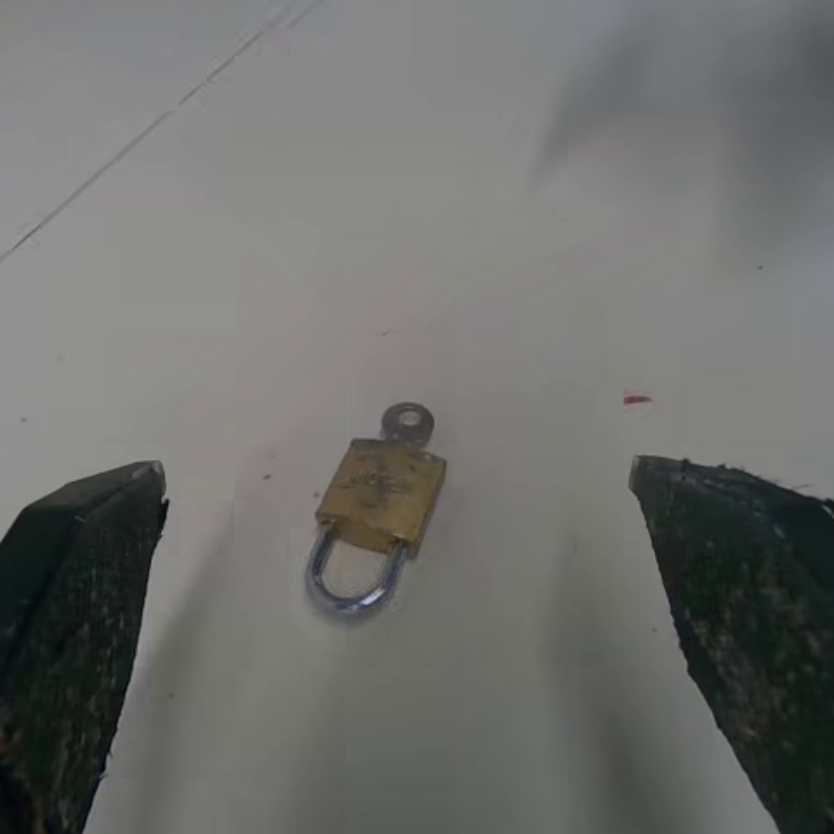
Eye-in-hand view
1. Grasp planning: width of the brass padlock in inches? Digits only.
0.9
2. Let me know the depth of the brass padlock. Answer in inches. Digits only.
5.9
